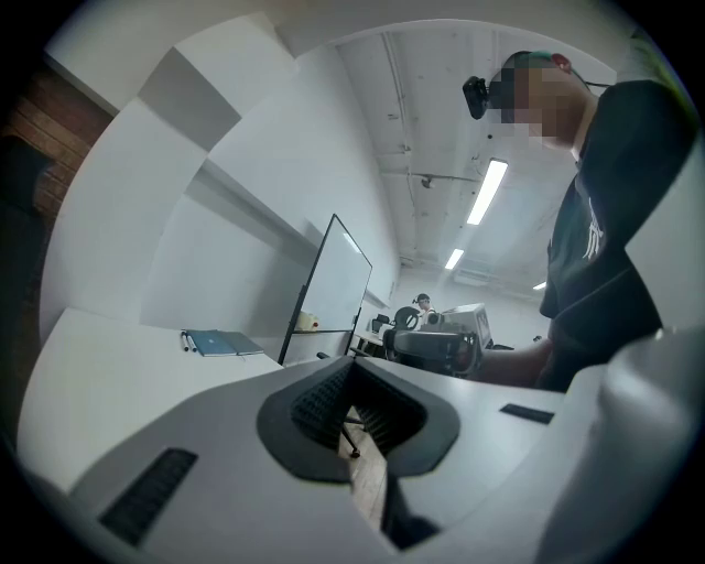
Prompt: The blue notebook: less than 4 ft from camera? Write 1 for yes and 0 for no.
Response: 1

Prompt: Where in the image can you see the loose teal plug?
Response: Not in frame.

